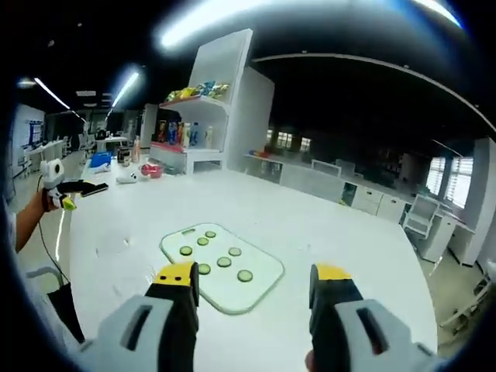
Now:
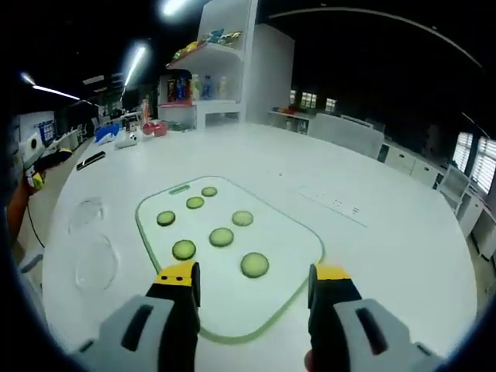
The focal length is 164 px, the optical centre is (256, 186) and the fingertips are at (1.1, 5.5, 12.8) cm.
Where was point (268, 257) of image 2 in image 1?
[252, 271]
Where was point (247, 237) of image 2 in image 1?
[239, 262]
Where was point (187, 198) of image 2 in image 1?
[196, 238]
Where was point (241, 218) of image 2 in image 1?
[234, 252]
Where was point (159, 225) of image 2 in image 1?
[182, 254]
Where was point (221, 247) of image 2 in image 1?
[224, 267]
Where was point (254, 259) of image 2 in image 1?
[245, 273]
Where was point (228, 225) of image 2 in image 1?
[227, 256]
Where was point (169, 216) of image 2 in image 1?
[188, 249]
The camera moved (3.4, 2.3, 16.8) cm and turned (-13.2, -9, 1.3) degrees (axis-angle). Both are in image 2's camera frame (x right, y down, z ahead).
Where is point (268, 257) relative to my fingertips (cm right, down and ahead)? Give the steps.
In image 1: (252, 271)
Lens distortion: too large to triangulate
Depth by eye: about 18.7 cm
Right of the camera: about 1.5 cm
Down from the camera: about 8.7 cm
Offset = (right, down, depth) - fingertips = (1.5, 8.7, 18.7) - (1.1, 5.5, 12.8) = (0.4, 3.2, 5.9) cm
Between the fingers? no
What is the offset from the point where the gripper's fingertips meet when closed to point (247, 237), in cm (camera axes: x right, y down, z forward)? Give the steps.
In image 1: (239, 262)
Lens distortion: small
Corrected for the turn = (239, 262) rotated by (13.2, 9, -1.3) degrees = (266, 220)
Disparity in x = 266 - 247 = 19 px
Pixels from centre = 266 - 256 = 10 px
Depth = (focal length * move right - pixels from centre * move ahead) / disparity = (164 * 3.4 - 10 * 16.8) / 19 = (557.6 - 168) / 19 = 389.6 / 19 = 20.5 cm
Right of the camera: about -1.1 cm
Down from the camera: about 6.7 cm
Offset = (right, down, depth) - fingertips = (-1.1, 6.7, 20.5) - (1.1, 5.5, 12.8) = (-2.2, 1.2, 7.7) cm
Between the fingers? no
